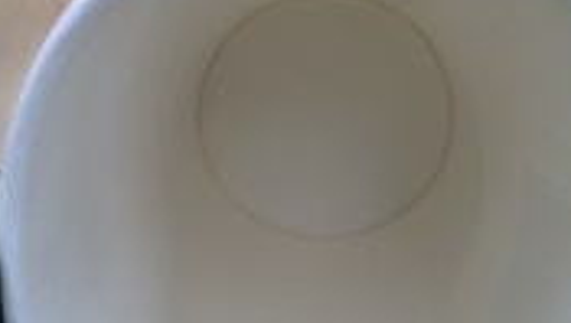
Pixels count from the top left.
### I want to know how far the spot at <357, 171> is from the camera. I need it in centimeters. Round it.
About 14 cm.

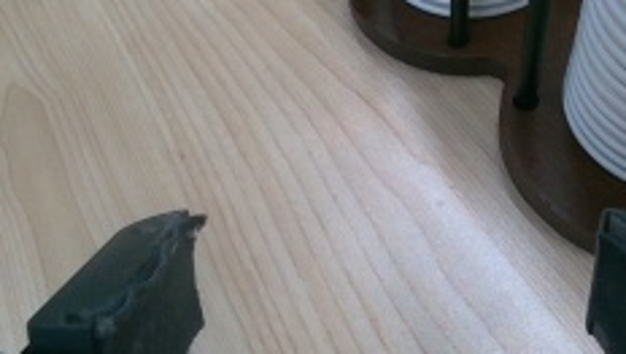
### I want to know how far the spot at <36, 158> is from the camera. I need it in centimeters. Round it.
About 25 cm.

